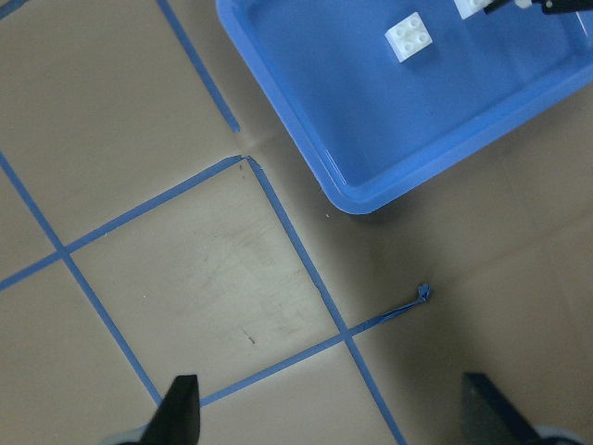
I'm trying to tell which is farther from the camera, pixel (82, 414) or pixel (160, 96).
Pixel (82, 414) is the more distant one.

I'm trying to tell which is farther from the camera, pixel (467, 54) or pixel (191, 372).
Pixel (191, 372) is the more distant one.

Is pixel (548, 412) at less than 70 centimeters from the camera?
yes

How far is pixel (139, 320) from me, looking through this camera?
Maybe 51 centimeters.

